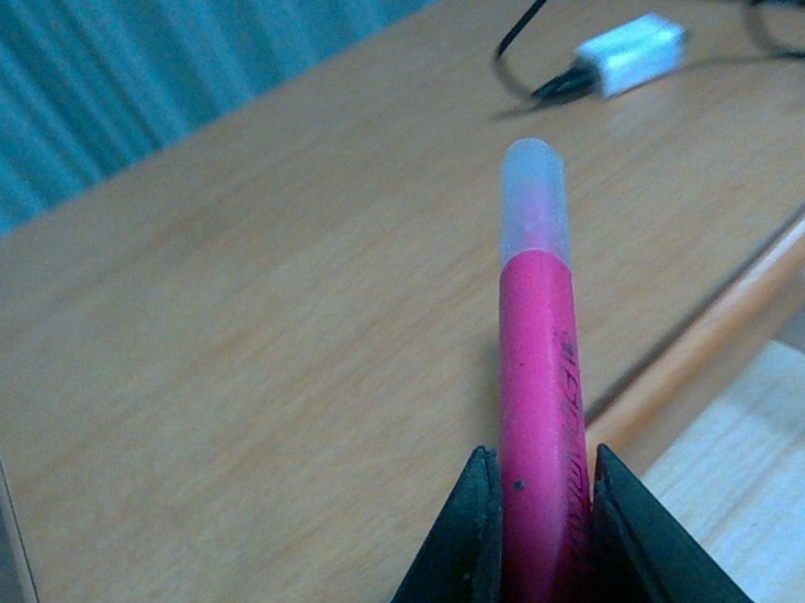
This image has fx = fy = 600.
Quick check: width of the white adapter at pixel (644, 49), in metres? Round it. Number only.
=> 0.03
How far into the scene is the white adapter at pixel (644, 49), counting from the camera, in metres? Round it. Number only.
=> 0.30
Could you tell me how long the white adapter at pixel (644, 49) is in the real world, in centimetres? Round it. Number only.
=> 5
